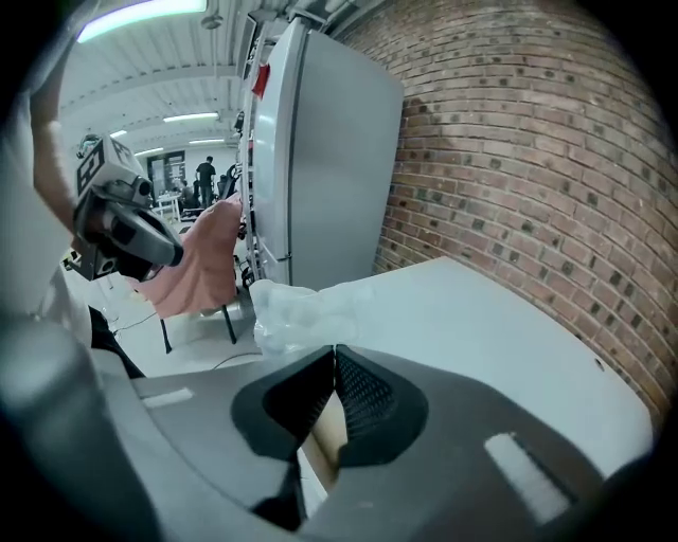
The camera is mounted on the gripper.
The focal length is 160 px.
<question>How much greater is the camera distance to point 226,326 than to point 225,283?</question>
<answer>The depth of point 226,326 exceeds that of point 225,283 by 8.4 inches.</answer>
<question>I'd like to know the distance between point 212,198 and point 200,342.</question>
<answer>In the real scene, point 212,198 and point 200,342 are separated by 186.0 inches, point to point.</answer>
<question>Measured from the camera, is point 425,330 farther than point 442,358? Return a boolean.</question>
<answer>True</answer>
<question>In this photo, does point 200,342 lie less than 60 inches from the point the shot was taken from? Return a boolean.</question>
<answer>True</answer>
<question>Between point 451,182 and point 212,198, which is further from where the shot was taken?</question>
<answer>Measured from the camera, the farther of point 212,198 and point 451,182 is point 212,198.</answer>
